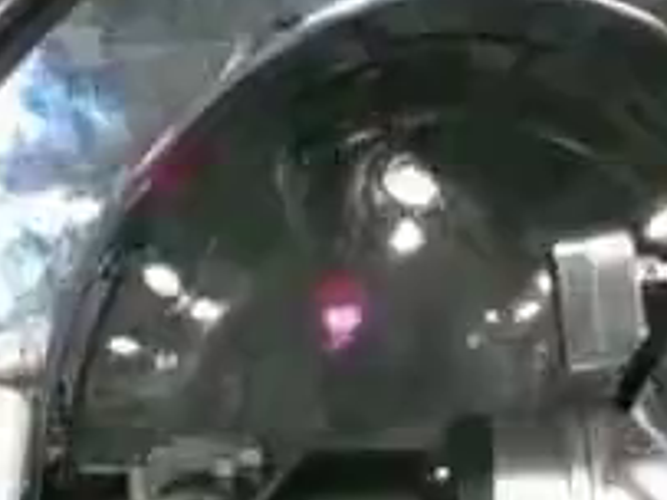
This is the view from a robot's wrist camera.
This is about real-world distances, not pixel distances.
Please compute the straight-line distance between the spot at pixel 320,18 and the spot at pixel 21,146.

Roughly 13 cm in a straight line.

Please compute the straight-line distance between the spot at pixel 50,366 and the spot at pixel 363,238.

Roughly 15 cm in a straight line.

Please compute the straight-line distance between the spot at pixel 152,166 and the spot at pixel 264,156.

Roughly 5 cm in a straight line.

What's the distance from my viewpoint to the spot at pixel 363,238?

It's roughly 51 cm from the lens.

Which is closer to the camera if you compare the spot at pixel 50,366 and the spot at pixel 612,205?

Closer: the spot at pixel 50,366

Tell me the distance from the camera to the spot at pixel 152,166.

Its depth is about 46 cm.

